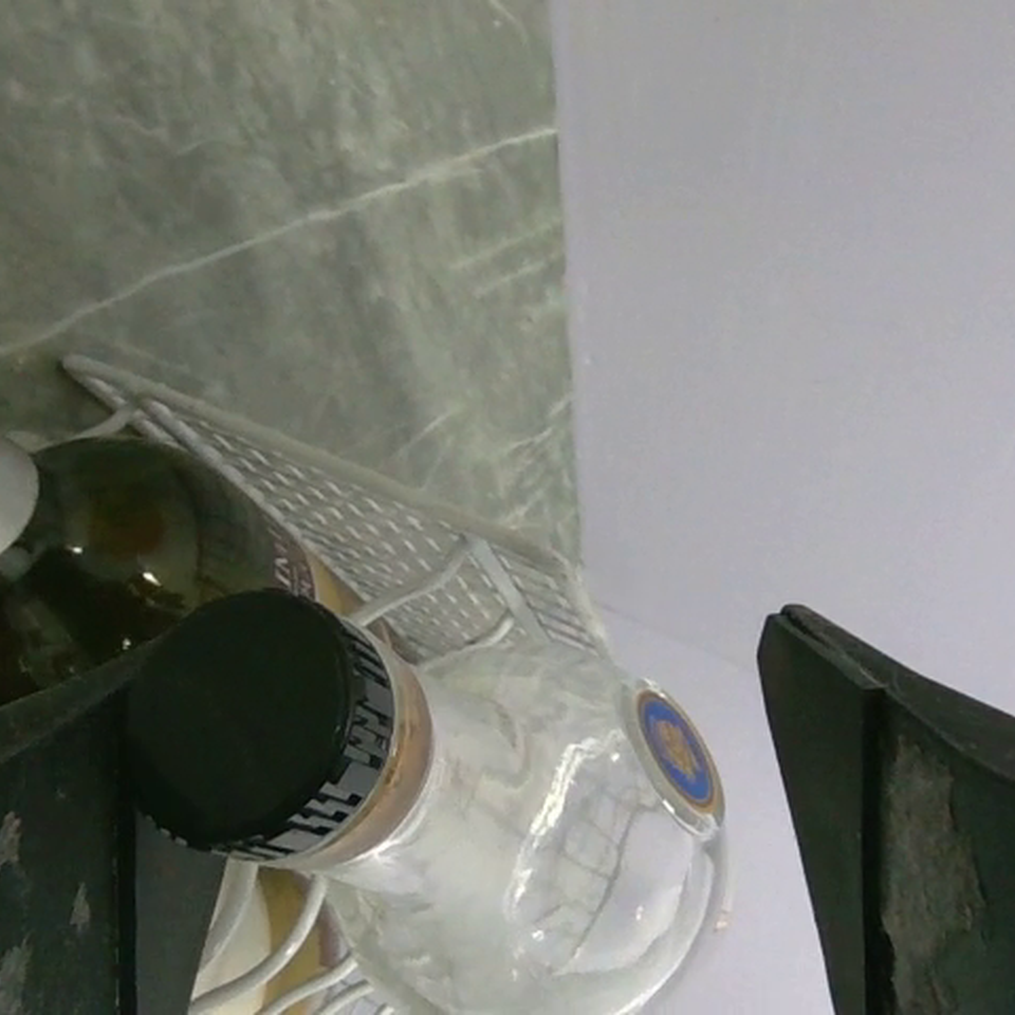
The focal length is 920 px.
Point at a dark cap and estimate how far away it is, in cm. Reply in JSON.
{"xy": [256, 707], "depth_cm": 9.8}
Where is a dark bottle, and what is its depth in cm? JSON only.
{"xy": [83, 538], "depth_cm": 18.6}
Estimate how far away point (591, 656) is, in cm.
20.3
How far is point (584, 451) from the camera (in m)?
0.57
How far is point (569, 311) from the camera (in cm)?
49.0
